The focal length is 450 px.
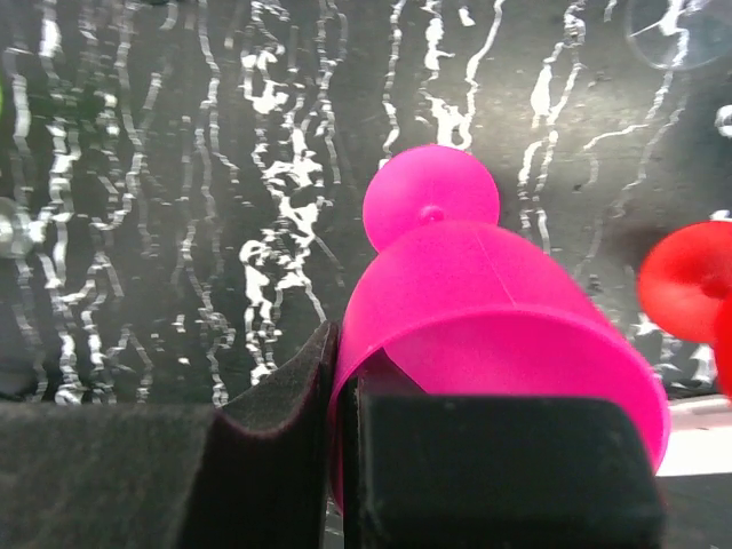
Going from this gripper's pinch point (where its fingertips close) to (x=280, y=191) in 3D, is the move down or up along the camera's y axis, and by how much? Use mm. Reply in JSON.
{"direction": "up", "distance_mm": 80}

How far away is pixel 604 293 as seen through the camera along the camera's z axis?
282 mm

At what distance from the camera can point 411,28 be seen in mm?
276

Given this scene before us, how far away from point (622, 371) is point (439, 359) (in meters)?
0.061

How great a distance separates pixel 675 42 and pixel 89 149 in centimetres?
41.1

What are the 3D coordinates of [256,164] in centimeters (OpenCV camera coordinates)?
(-8.0, -8.3, 32.6)

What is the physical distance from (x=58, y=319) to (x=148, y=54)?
0.845ft

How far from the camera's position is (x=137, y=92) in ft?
1.107

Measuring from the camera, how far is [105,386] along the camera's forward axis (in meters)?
0.423

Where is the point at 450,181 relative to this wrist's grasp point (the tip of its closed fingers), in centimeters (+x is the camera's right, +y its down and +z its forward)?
(5.3, -7.0, 9.6)

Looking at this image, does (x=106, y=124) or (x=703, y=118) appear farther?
(x=106, y=124)

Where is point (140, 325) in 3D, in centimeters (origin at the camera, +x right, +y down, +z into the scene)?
(-19.9, 4.1, 39.3)

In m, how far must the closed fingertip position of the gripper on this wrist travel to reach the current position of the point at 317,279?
0.188

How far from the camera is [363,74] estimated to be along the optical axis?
29.0 cm

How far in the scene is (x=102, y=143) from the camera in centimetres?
35.7

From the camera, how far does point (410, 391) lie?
0.085 metres

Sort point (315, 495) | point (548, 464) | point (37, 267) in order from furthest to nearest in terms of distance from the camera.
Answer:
1. point (37, 267)
2. point (315, 495)
3. point (548, 464)

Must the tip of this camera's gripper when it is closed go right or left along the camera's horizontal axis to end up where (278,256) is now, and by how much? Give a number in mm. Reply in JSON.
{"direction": "left", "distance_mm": 58}

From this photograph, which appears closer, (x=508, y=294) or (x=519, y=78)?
(x=508, y=294)

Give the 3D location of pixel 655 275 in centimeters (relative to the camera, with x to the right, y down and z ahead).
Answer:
(17.5, -0.2, 26.9)

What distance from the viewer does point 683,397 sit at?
0.284 meters

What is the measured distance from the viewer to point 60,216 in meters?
0.388

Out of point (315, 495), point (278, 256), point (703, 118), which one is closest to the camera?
point (315, 495)

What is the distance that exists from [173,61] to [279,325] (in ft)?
0.688

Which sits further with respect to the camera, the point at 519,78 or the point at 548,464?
the point at 519,78

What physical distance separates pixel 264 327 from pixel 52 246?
0.216 meters

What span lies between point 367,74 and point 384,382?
0.822 ft
